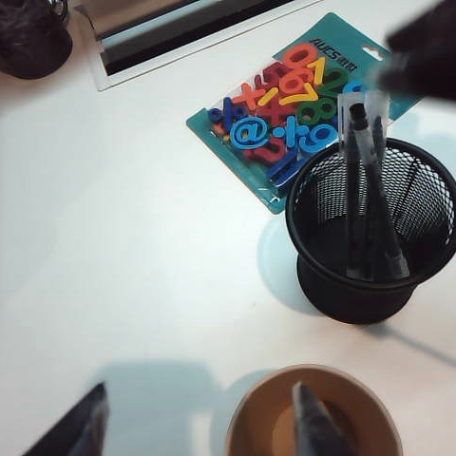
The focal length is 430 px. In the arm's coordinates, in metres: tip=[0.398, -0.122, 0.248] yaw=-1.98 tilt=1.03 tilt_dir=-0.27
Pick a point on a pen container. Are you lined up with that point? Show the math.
Pen container: pixel (422, 192)
Where the gripper would land, going straight down: (294, 447)
Offset right in the picture ≈ 0.086 m
Offset up in the picture ≈ 0.130 m
Picture right, in the arm's axes = (cos(yaw), sin(yaw)) = (cos(-1.98), sin(-1.98)) = (-0.398, -0.917)
Picture up, in the arm's axes = (-sin(yaw), cos(yaw)) = (0.917, -0.398)
Move = offset right * picture right + offset up * picture up = 0.086 * (-0.398, -0.917) + 0.130 * (0.917, -0.398) = (0.085, -0.131) m
Target = tip + move = (0.398, -0.122) + (0.085, -0.131) = (0.483, -0.253) m
Length of the move = sqrt(0.085^2 + (-0.131)^2) = 0.156 m
Lined up (within 0.02 m)? 0.156 >= 0.02, so no
